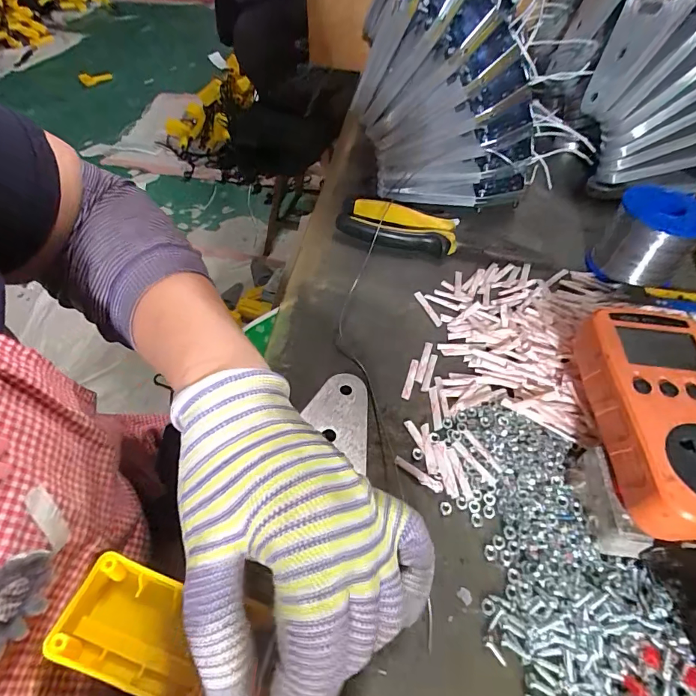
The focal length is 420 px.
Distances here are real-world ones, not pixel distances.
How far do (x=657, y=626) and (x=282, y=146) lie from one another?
1563 mm

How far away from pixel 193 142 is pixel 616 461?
6.233 feet

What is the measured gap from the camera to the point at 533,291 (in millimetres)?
350

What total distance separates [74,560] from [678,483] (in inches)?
11.13

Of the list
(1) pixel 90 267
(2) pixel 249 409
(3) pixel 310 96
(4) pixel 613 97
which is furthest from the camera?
(3) pixel 310 96

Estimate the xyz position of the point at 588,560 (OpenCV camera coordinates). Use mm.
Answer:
(128, 112, 241)

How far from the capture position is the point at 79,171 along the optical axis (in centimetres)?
27.2

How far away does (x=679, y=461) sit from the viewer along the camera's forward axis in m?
0.211

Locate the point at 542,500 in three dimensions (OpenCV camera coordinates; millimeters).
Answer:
(111, 87, 255)

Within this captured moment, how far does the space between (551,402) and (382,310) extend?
136 millimetres

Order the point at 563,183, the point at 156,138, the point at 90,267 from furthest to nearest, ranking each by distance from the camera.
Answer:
1. the point at 156,138
2. the point at 563,183
3. the point at 90,267

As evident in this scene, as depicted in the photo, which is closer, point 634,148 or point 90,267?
point 90,267

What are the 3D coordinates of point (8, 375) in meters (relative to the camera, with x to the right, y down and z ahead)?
(-0.153, 0.012, 0.186)

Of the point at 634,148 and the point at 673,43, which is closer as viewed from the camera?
the point at 673,43

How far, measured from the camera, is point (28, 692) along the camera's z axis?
0.189 metres

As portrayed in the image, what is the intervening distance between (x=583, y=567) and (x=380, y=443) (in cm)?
12.5

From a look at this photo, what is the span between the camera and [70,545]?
0.648ft

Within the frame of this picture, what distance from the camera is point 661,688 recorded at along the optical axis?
0.678ft

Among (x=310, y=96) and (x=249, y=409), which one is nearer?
(x=249, y=409)

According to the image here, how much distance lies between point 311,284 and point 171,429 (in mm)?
230

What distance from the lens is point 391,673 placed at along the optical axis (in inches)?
8.56

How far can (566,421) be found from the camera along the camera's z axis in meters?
0.282

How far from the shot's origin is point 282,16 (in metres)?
0.639
